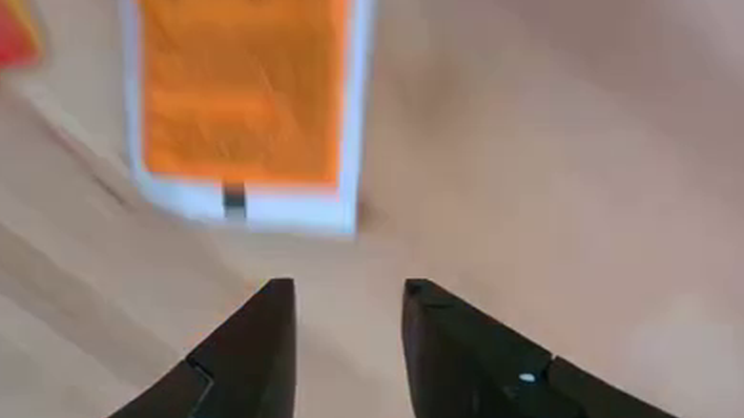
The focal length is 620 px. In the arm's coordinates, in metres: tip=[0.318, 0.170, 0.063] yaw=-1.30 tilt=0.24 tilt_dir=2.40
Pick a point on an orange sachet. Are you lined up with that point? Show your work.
Orange sachet: at (245, 58)
Going straight down, the gripper lands at: (394, 160)
Gap right in the image ~ -0.039 m
Gap up in the image ~ 0.027 m
Image right, in the arm's axes = (cos(yaw), sin(yaw)) = (cos(-1.30), sin(-1.30)) = (0.267, -0.964)
Image up, in the arm's axes = (-sin(yaw), cos(yaw)) = (0.964, 0.267)
Move = gap right * image right + gap up * image up = -0.039 * (0.267, -0.964) + 0.027 * (0.964, 0.267) = (0.016, 0.045) m
Target = tip + move = (0.318, 0.170) + (0.016, 0.045) = (0.334, 0.215) m
Length of the move = sqrt(0.016**2 + 0.045**2) = 0.048 m
Lined up (within 0.02 m)? 0.048 >= 0.02, so no
